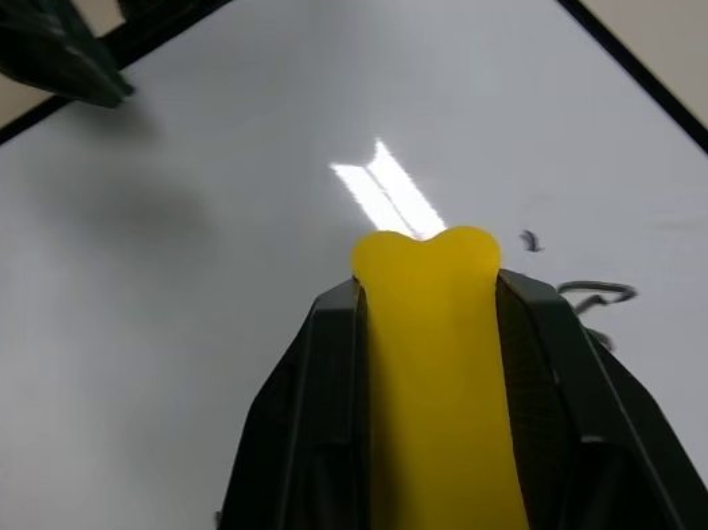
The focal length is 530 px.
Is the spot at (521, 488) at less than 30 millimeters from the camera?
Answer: No
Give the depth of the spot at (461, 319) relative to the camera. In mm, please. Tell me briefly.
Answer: From where the picture was taken, the spot at (461, 319) is about 94 millimeters away.
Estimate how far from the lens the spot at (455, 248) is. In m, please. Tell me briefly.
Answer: The camera sees the spot at (455, 248) at a depth of 0.099 meters.
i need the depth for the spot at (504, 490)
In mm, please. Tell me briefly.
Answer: The camera is separated from the spot at (504, 490) by 81 millimeters.
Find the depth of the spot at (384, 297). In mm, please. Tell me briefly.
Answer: From the lens, the spot at (384, 297) is about 97 millimeters away.
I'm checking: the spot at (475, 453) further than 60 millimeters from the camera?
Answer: Yes
